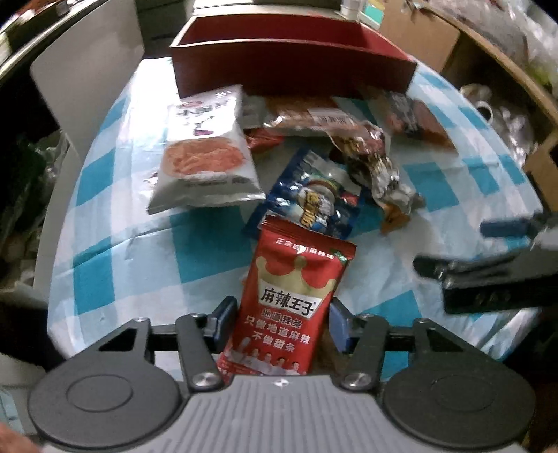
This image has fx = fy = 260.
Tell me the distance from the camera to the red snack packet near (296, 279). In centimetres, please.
Roughly 14.8 centimetres from the viewpoint.

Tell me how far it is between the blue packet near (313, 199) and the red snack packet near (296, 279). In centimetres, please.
7.0 centimetres

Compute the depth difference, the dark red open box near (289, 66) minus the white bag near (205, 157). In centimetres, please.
Around 8.5 centimetres deeper.

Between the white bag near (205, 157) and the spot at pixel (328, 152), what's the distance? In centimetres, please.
Close to 11.3 centimetres.

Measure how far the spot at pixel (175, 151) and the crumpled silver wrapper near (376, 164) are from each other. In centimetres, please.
About 15.6 centimetres, straight-line.

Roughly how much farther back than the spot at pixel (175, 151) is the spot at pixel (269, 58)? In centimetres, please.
Just about 7.5 centimetres.

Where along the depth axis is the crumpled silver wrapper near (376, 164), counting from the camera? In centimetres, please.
It's 20.0 centimetres away.

